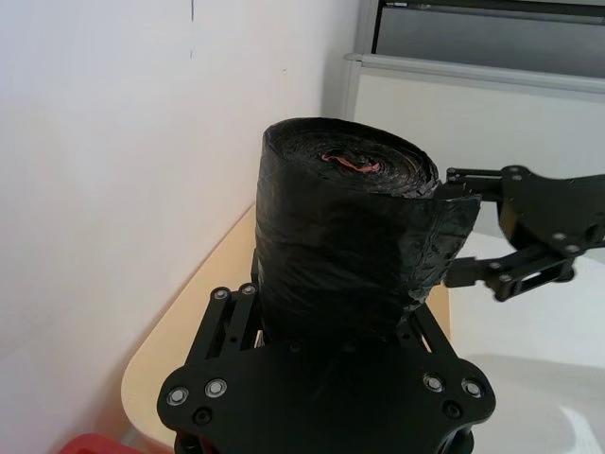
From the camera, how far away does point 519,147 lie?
0.65 m

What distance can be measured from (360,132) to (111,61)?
0.564 ft

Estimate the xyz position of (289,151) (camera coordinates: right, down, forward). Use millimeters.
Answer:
(-3, -22, 108)

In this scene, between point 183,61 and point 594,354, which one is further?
point 594,354

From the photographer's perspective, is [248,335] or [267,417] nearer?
[267,417]

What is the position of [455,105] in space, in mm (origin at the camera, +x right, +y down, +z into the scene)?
(275, -220, 663)

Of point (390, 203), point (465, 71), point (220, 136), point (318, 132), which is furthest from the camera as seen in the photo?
point (465, 71)

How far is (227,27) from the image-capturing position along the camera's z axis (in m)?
0.33

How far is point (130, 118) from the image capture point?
0.24 meters

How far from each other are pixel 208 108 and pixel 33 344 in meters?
0.22

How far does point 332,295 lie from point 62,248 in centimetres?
18.6

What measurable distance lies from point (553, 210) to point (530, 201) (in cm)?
1.4

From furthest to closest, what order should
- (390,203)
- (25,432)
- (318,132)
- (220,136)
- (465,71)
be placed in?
(465,71) > (220,136) > (25,432) > (318,132) > (390,203)

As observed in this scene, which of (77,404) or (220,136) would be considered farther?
(220,136)

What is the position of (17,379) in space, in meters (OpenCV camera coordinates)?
(-0.160, 0.085, 0.207)

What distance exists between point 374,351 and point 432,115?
0.66 m

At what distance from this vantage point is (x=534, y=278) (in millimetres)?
194

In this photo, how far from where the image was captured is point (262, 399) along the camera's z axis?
0.306 feet

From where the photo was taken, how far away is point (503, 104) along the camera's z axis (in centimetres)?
63.5

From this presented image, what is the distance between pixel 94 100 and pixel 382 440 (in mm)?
223

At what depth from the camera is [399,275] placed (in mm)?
97

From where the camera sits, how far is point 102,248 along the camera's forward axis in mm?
247

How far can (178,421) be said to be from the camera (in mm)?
89
